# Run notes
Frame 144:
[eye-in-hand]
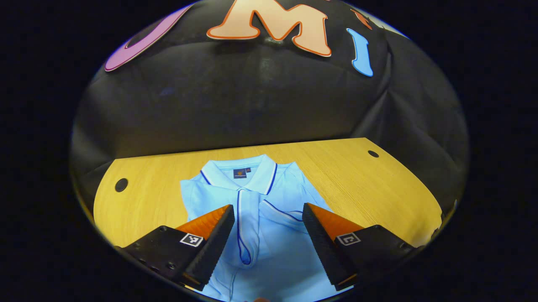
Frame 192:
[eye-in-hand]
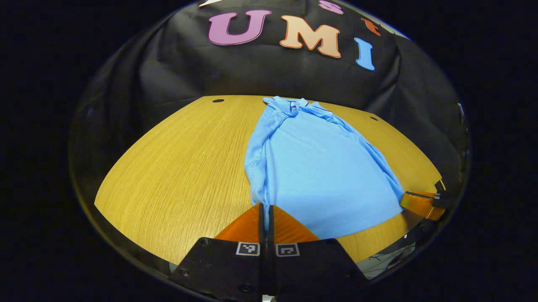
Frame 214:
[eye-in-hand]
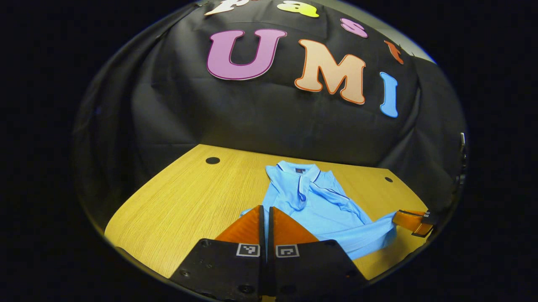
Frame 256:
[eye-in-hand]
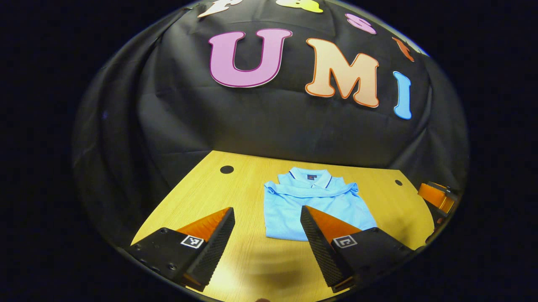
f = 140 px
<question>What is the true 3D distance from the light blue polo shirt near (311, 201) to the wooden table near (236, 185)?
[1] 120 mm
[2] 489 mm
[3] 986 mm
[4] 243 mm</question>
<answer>[4] 243 mm</answer>
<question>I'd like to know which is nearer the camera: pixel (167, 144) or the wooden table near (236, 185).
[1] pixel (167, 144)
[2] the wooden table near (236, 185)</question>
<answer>[2] the wooden table near (236, 185)</answer>
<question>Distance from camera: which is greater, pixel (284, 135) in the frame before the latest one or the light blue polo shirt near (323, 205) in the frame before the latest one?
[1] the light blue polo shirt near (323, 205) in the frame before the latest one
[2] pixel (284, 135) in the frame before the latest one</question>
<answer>[2] pixel (284, 135) in the frame before the latest one</answer>
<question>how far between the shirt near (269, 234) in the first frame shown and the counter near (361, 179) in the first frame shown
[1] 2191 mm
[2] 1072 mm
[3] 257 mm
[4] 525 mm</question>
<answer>[3] 257 mm</answer>
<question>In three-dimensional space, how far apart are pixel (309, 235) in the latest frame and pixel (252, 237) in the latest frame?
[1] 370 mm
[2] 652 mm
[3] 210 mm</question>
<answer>[3] 210 mm</answer>
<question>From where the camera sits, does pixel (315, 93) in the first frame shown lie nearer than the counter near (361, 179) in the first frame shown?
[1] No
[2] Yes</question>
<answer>[1] No</answer>
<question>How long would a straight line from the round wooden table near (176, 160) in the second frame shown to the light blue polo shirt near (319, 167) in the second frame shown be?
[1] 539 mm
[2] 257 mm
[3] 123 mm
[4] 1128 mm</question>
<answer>[2] 257 mm</answer>
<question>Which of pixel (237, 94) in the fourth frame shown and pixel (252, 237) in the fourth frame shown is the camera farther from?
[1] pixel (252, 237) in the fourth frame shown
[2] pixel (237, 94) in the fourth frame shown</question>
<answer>[2] pixel (237, 94) in the fourth frame shown</answer>
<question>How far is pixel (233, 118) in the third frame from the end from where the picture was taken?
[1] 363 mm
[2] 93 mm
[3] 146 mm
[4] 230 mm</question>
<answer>[1] 363 mm</answer>
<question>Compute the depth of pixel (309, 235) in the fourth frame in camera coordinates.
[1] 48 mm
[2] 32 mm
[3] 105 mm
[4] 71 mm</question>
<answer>[3] 105 mm</answer>
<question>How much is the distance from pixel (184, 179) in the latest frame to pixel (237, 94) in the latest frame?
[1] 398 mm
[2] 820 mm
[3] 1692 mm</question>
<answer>[1] 398 mm</answer>
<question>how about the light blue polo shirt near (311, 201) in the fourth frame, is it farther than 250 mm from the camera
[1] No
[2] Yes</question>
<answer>[2] Yes</answer>
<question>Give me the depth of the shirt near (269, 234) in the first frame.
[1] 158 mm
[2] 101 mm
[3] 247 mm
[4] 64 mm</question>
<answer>[1] 158 mm</answer>
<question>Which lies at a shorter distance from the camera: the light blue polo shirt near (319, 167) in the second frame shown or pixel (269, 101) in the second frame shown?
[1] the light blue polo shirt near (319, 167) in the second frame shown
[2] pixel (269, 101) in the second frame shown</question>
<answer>[1] the light blue polo shirt near (319, 167) in the second frame shown</answer>
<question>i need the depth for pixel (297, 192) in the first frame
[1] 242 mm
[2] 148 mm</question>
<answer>[1] 242 mm</answer>
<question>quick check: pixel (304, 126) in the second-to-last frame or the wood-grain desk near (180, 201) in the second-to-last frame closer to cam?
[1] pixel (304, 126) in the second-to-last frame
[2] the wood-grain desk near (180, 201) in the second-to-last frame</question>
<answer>[2] the wood-grain desk near (180, 201) in the second-to-last frame</answer>
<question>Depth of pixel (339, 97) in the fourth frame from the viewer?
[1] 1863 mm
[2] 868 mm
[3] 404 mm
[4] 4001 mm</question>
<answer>[3] 404 mm</answer>
